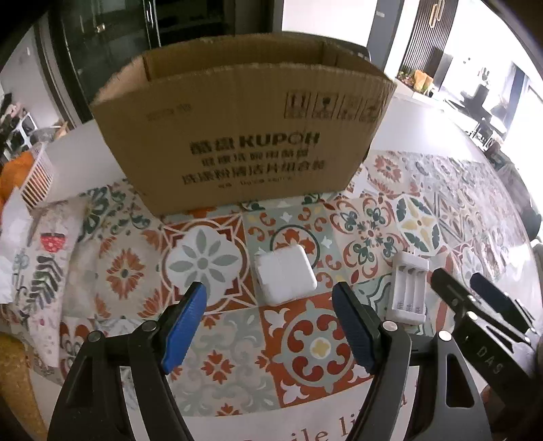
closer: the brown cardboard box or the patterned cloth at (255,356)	brown cardboard box
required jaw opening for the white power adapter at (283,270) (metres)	0.044
